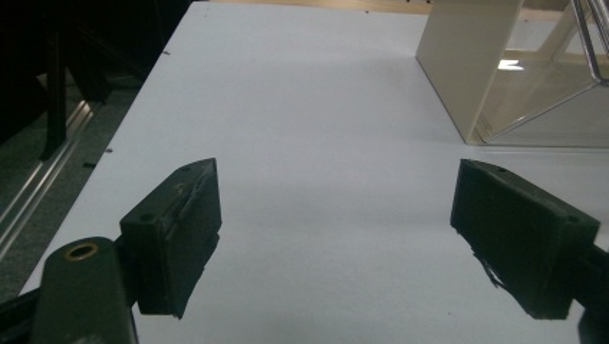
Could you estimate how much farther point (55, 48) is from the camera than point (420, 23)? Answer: About 67.2 centimeters.
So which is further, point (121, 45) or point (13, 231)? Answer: Point (121, 45).
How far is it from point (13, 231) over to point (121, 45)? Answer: About 75.1 centimeters.
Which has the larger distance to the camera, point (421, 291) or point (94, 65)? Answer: Point (94, 65).
